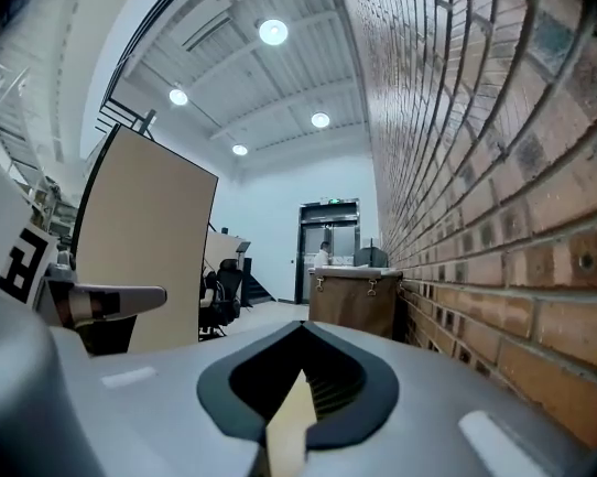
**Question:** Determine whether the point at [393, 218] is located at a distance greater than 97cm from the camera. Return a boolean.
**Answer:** True

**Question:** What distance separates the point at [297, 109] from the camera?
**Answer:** 435.2cm.

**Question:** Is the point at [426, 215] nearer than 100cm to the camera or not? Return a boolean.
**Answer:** True

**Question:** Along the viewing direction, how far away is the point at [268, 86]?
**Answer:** 357.2cm.

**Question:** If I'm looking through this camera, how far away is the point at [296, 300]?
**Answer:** 472.4cm.

